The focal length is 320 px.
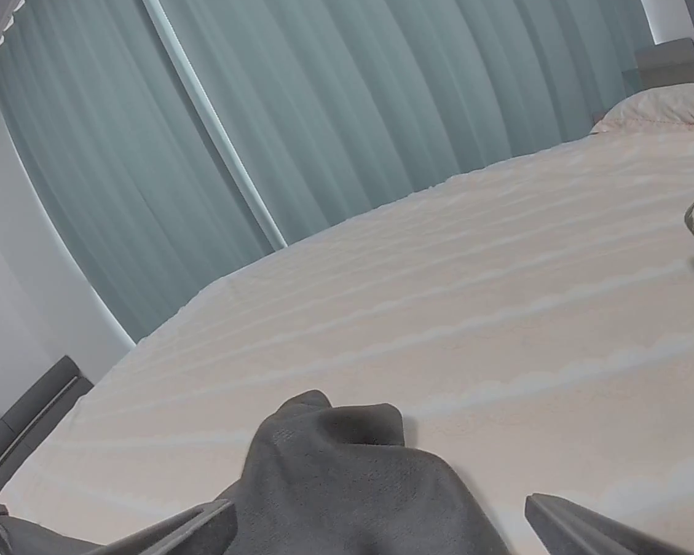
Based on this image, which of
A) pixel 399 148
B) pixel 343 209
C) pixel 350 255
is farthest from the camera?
pixel 343 209

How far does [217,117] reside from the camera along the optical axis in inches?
53.13

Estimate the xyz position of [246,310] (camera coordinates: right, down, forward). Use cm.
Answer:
(-19.4, 5.9, 60.4)

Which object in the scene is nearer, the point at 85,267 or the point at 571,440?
the point at 571,440

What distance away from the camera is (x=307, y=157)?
1.34 meters

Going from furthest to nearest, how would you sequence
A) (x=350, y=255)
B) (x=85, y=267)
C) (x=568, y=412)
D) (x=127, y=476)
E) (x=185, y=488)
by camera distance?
(x=85, y=267)
(x=350, y=255)
(x=127, y=476)
(x=185, y=488)
(x=568, y=412)

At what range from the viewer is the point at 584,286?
20.4cm

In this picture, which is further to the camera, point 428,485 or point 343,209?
point 343,209

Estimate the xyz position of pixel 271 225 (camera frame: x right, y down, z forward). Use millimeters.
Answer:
(-355, -248, 1514)

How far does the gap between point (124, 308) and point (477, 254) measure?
95.69 inches

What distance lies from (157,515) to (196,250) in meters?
1.68

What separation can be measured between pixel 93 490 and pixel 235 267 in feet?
4.81

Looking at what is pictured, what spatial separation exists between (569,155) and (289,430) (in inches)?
30.09

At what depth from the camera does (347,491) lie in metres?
0.11

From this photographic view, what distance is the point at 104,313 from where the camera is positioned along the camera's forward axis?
2017mm

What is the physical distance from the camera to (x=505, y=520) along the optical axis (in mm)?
93

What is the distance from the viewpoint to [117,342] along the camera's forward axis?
2049mm

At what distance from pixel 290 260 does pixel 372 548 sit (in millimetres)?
816

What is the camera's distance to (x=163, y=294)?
6.220 feet

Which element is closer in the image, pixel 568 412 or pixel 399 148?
pixel 568 412

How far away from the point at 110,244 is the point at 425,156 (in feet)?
6.17

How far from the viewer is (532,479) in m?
0.10

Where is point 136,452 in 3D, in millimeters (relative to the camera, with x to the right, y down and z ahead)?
(-250, 188, 295)
